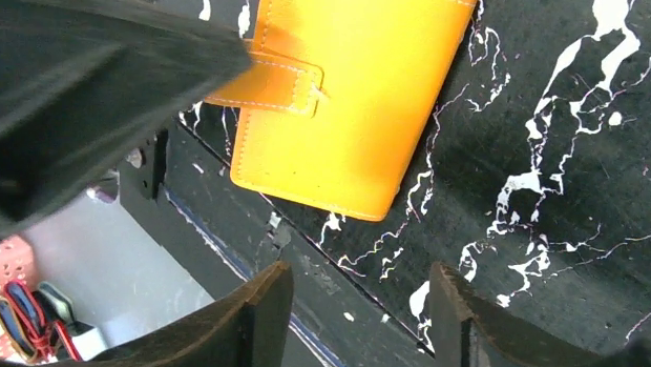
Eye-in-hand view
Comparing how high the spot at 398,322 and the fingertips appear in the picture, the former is lower.
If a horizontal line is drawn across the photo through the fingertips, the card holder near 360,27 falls above it.
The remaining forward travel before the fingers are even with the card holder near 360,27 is 0.075 meters.
